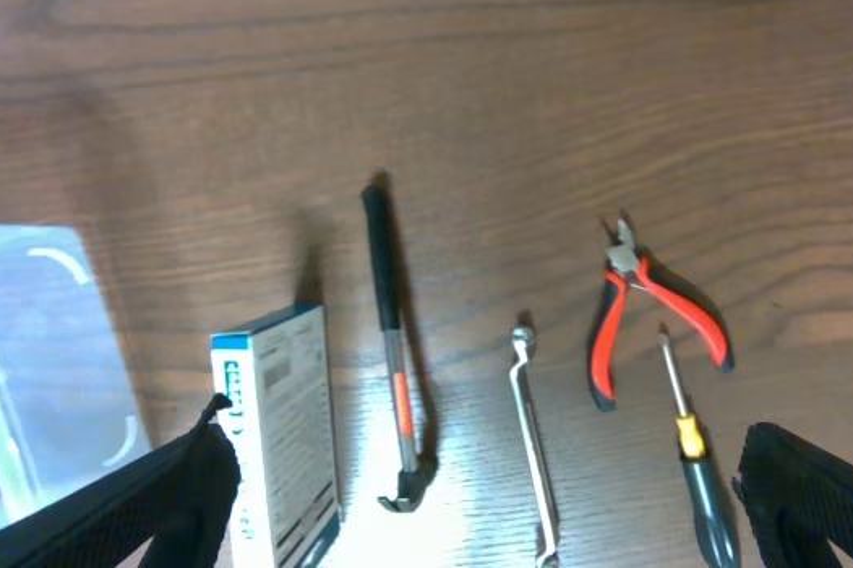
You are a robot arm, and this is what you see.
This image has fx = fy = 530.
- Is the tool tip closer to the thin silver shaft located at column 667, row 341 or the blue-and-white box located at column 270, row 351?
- That would be the blue-and-white box.
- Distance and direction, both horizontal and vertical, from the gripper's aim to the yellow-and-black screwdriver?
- Shift 0.131 m right and 0.179 m down.
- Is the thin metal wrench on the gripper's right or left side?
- Confirmed: right.
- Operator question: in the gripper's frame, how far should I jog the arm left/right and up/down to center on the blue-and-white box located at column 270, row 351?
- Move the gripper 0.107 m left and 0.072 m down.
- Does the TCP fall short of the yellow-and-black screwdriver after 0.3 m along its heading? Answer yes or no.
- No
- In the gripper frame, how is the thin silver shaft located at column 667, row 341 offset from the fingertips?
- The TCP reaches the thin silver shaft located at column 667, row 341 after a tool-frame translation of 0.106 m right, 0.092 m down and 0.191 m forward.
